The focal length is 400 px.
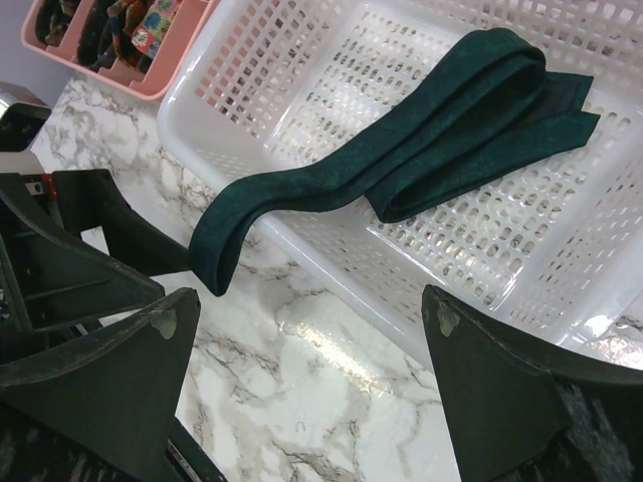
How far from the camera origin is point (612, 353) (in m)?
0.265

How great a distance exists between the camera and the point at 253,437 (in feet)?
1.194

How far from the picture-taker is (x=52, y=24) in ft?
1.631

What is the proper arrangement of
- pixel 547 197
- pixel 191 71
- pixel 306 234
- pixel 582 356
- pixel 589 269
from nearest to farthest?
1. pixel 582 356
2. pixel 589 269
3. pixel 306 234
4. pixel 547 197
5. pixel 191 71

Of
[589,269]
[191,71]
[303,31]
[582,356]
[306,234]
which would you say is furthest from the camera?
[303,31]

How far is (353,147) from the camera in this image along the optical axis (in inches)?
12.75

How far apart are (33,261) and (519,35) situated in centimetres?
38.7

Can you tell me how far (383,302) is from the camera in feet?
0.774

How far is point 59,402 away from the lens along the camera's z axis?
71mm

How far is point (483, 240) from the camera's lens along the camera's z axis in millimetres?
309

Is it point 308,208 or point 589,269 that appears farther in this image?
point 308,208

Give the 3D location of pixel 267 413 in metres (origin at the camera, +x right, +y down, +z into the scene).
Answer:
(-0.052, 0.157, 0.362)

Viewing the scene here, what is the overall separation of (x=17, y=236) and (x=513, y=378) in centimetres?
27.3

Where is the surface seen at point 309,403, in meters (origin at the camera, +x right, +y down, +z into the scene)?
(-0.013, 0.141, 0.347)

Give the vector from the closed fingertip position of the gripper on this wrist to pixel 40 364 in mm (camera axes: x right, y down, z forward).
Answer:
(-51, 5, -70)

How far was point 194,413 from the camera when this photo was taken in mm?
395

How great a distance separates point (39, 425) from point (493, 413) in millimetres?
88

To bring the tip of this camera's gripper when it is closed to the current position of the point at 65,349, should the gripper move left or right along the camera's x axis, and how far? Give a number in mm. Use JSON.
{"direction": "left", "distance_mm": 52}

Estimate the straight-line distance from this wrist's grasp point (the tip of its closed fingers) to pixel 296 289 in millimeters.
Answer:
225

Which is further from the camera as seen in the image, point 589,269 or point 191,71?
point 191,71

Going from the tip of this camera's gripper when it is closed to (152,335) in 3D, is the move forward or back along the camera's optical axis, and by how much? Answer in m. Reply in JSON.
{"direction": "back", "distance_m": 0.041}

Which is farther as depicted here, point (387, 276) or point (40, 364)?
point (387, 276)

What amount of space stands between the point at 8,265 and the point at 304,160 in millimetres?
248

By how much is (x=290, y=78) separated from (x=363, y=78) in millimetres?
74

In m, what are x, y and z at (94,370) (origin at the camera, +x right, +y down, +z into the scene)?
(-0.048, 0.027, 0.082)

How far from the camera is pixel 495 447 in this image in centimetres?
8.5

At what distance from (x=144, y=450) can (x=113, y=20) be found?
1.439 feet
